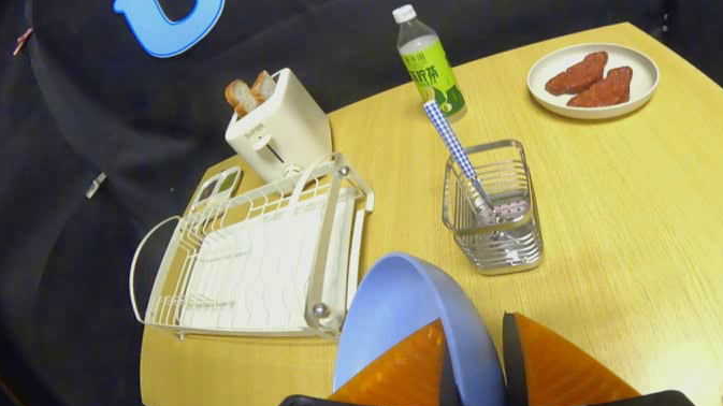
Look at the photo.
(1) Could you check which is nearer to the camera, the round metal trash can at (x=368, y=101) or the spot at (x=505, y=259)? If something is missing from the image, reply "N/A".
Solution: N/A
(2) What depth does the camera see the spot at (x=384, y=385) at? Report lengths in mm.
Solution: 93
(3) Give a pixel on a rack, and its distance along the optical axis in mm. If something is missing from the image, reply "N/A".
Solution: (x=258, y=255), 550 millimetres
